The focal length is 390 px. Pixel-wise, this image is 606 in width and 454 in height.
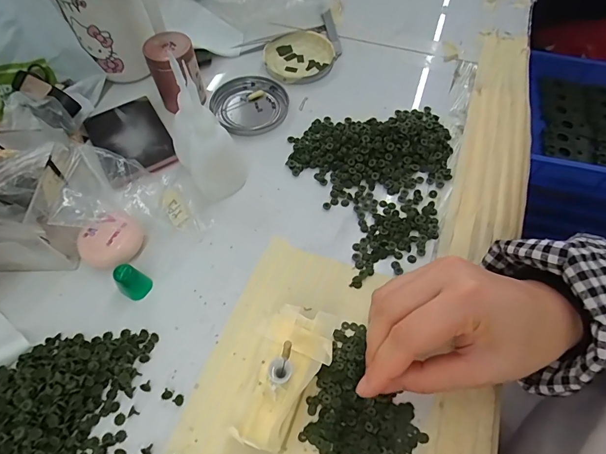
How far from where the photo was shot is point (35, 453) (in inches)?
9.24

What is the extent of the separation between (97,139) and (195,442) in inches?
11.51

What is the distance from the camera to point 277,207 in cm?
34.1

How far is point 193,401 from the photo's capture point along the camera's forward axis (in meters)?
0.26

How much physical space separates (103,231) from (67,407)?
123 mm

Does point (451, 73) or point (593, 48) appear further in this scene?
point (593, 48)

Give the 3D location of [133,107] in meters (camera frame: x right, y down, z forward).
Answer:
(-0.176, -0.125, 0.401)

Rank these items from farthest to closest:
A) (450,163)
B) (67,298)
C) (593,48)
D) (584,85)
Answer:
(593,48), (584,85), (450,163), (67,298)

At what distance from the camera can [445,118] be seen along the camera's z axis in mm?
397

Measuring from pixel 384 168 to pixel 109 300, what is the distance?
0.839ft

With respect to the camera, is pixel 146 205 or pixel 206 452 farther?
pixel 146 205

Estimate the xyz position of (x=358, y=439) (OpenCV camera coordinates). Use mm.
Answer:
(35, 134, 244)

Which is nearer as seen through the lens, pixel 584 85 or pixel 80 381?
pixel 80 381

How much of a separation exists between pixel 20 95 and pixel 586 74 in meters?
1.17

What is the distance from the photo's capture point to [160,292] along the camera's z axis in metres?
0.30

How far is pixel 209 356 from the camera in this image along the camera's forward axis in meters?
0.28

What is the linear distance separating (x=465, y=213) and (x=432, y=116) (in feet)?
0.38

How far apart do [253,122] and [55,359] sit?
0.26m

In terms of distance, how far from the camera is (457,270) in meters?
0.22

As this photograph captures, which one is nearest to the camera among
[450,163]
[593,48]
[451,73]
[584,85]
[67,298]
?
[67,298]

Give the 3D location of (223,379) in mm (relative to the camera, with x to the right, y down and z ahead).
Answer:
(-55, 106, 269)

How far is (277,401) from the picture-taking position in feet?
0.76

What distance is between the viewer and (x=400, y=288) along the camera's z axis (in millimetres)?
235
